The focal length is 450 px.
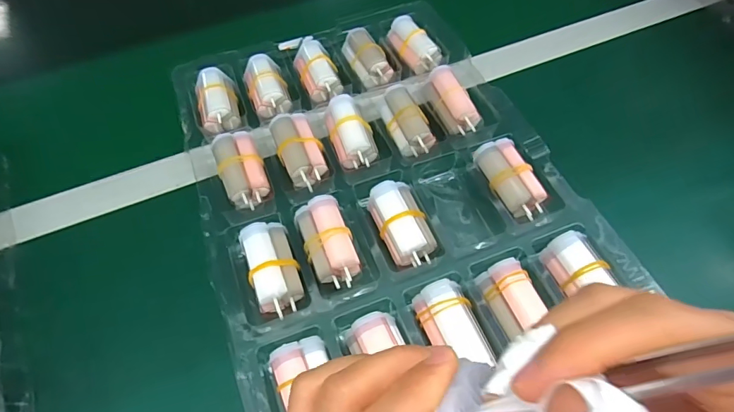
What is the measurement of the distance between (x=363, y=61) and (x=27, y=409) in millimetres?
386

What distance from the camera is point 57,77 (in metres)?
1.880

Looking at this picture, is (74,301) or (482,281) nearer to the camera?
(482,281)

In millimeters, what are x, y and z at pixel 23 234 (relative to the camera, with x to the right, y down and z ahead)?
(-289, 24, 377)

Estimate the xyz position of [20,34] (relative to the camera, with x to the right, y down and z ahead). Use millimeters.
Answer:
(-1366, -677, 1764)

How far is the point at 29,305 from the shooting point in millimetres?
339

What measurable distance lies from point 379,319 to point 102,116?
7.002 feet

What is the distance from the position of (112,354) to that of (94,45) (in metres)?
1.919

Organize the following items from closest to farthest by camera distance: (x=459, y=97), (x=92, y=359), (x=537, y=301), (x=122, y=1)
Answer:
(x=537, y=301), (x=92, y=359), (x=459, y=97), (x=122, y=1)

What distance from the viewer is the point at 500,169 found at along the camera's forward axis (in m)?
0.362

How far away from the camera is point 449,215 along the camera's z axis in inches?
14.60

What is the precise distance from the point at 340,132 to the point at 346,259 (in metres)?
0.124

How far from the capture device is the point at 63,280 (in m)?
0.366

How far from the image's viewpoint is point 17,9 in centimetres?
172.2

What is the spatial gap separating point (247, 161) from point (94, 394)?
206 millimetres

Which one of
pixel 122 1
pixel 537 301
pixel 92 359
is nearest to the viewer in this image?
pixel 537 301

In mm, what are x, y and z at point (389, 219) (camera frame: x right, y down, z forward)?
(17, 10, 339)

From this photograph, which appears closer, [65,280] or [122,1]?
[65,280]

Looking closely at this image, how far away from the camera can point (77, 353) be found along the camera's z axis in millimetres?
339

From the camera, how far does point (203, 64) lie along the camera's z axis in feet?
1.469

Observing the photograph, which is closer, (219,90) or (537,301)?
(537,301)

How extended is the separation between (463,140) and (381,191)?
0.113 meters

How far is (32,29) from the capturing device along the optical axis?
1764mm
